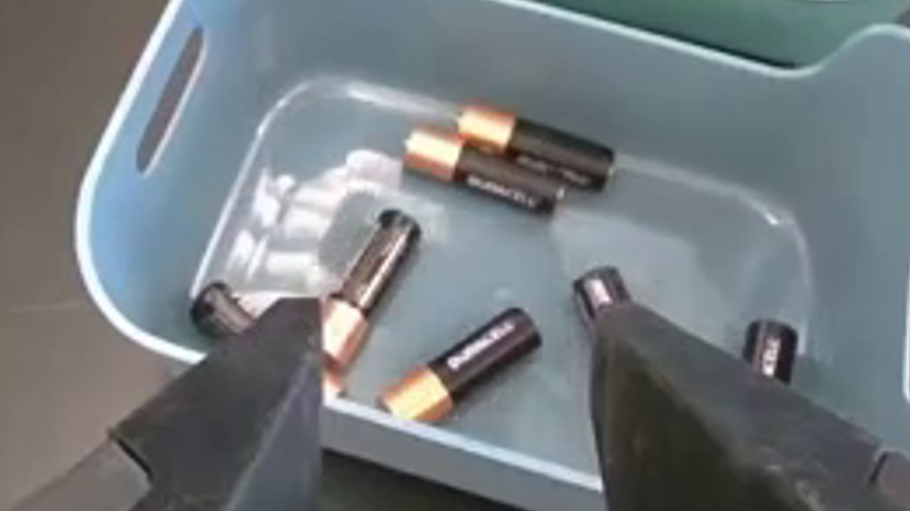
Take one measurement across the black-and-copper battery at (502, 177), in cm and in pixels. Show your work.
Actual size ≈ 4.9 cm
Edge pixels: (407, 143), (561, 199)
Size in pixels = sqrt((561 - 407)^2 + (199 - 143)^2) = 164 px
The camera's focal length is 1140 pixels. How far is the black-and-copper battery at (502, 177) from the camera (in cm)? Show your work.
Depth = focal length * actual size / size in pixels = 1140 * 4.9 / 164 = 34.1 cm
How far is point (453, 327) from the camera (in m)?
0.321
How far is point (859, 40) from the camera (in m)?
0.297
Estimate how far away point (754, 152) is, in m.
0.333
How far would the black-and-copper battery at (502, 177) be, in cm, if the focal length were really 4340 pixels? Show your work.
Depth = focal length * actual size / size in pixels = 4340 * 4.9 / 164 = 129.7 cm
